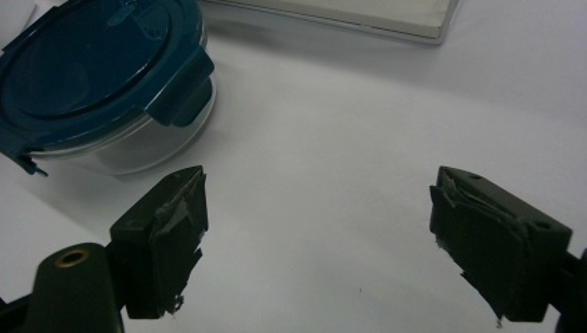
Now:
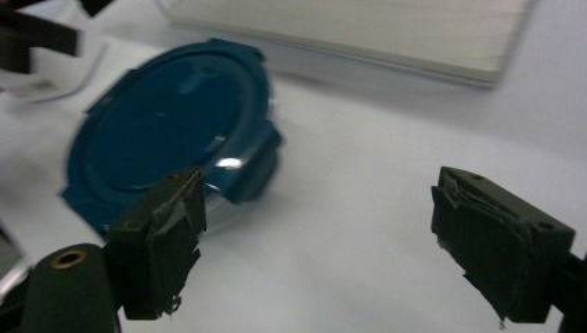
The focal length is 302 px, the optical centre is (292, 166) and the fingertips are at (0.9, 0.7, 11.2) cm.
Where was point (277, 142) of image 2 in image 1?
[211, 68]
